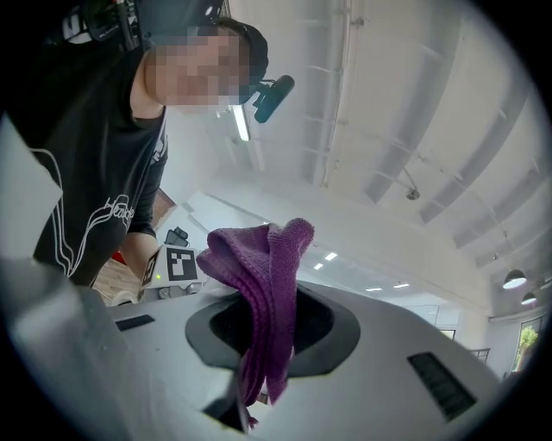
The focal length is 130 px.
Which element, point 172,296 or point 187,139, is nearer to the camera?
point 172,296

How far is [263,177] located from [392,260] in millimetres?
3519

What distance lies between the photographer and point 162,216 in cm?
271.6

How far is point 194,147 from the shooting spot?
2.748 metres

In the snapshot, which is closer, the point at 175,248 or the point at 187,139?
the point at 175,248

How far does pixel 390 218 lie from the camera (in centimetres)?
243.8

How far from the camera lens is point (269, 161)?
3.082 meters

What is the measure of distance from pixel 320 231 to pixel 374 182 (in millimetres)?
1540

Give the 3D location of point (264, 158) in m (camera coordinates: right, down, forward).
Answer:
(-0.297, -1.446, 3.078)

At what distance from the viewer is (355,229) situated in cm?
243.7

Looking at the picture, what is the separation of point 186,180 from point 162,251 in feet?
11.974

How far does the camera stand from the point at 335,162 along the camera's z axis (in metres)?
2.297

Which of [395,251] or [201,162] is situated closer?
[395,251]

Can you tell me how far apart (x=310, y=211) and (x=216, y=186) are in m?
2.519

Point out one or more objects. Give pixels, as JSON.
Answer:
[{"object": "cloth", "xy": [264, 276]}]

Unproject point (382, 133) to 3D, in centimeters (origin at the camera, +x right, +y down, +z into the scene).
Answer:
(170.8, -135.0, 152.6)

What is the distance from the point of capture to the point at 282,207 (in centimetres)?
282.3

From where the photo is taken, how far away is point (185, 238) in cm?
256.3
